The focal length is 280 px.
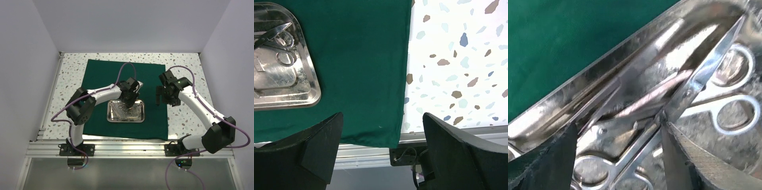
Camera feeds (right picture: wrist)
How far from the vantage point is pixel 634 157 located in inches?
6.67

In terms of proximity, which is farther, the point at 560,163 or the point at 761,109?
the point at 761,109

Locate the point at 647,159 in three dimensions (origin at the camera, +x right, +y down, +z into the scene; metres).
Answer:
(0.008, 0.039, 0.172)

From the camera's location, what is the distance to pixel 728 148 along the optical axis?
174 mm

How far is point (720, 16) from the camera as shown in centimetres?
13.6

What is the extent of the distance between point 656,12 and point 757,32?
54 mm

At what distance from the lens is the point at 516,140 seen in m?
0.159

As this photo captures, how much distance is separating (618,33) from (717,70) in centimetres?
5.7

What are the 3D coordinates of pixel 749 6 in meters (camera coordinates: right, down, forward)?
(0.057, -0.044, 0.134)

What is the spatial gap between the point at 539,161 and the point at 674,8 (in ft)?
0.296

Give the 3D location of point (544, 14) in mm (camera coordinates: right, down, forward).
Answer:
(-43, -38, 127)

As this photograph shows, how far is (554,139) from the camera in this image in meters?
0.117

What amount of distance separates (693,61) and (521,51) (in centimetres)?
8.7

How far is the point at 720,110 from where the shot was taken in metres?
0.160

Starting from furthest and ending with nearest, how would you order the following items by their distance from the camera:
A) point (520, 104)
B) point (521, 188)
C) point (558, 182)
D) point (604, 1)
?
point (520, 104) → point (604, 1) → point (558, 182) → point (521, 188)

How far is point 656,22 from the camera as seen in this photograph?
13.4cm

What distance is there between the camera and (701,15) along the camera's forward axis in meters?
0.135

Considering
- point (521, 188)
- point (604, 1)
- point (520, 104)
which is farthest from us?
point (520, 104)

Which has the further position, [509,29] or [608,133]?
[608,133]

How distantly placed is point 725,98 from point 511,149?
0.126 metres

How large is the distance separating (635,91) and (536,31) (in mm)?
58

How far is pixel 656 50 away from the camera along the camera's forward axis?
14.0 centimetres

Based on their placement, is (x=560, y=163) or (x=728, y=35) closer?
(x=560, y=163)
